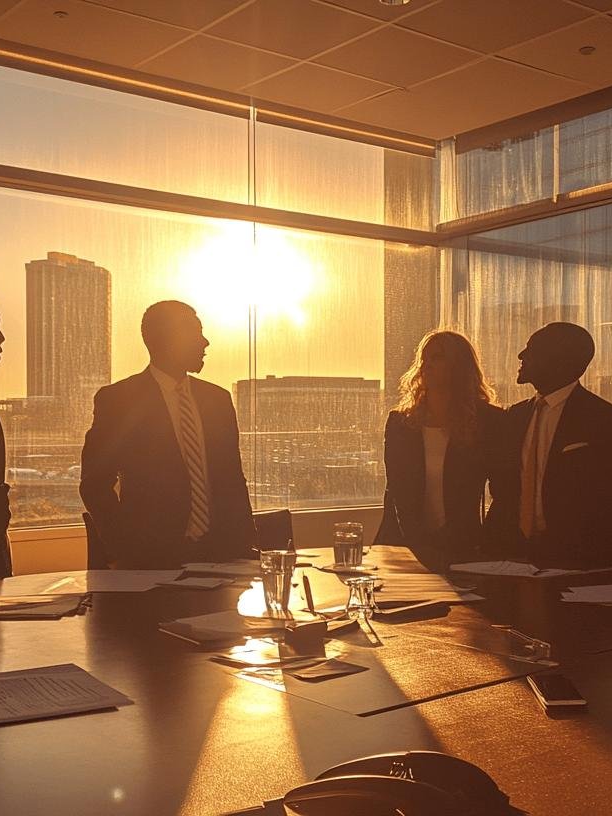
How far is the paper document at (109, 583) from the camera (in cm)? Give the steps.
Edges: (45, 582), (175, 581)
True size across the view ≈ 33.7 cm
Size in pixels = sqrt((175 - 45)^2 + (582 - 581)^2) = 130 px
Focal length ≈ 1010 px
Distance from the camera = focal length * true size / size in pixels = 1010 * 33.7 / 130 = 261.8 cm
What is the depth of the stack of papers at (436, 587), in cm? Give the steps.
Edges: (375, 595), (483, 597)
True size across the view ≈ 26.3 cm
Size in pixels = sqrt((483 - 375)^2 + (597 - 595)^2) = 108 px
Distance from the camera = focal length * true size / size in pixels = 1010 * 26.3 / 108 = 246.0 cm
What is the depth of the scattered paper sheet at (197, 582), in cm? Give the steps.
Edges: (161, 584), (232, 584)
True size across the view ≈ 18.0 cm
Size in pixels = 232 - 161 = 71 px
Distance from the camera = focal length * true size / size in pixels = 1010 * 18.0 / 71 = 256.1 cm
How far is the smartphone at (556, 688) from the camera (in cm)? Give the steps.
Edges: (526, 677), (586, 704)
True size across the view ≈ 9.9 cm
Size in pixels = sqrt((586 - 526)^2 + (704 - 677)^2) = 66 px
Distance from the camera = focal length * true size / size in pixels = 1010 * 9.9 / 66 = 151.5 cm
